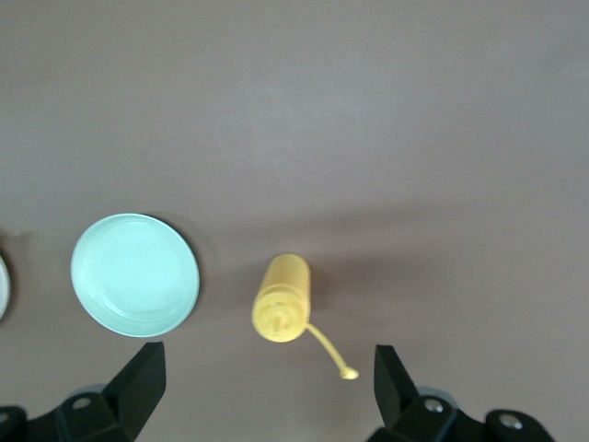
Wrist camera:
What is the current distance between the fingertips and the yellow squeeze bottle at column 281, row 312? around 22.8 cm
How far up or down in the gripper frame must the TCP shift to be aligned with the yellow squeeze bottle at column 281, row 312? down by 6.4 cm
